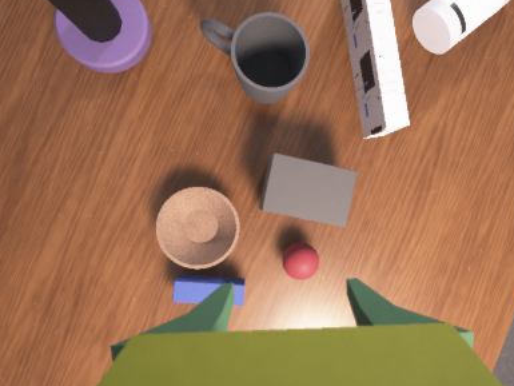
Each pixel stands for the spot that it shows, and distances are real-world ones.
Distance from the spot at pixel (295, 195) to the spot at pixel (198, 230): 0.121 metres
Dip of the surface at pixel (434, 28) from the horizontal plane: 90 deg
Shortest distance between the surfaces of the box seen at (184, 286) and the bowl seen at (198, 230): 0.012 metres
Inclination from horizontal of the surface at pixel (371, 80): 90 deg
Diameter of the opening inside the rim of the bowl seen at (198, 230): 0.077 metres
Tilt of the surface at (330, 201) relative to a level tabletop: 0 deg
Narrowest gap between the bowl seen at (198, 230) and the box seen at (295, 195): 0.024 metres
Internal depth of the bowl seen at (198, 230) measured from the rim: 0.024 metres
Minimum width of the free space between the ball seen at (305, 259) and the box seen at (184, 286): 0.043 metres
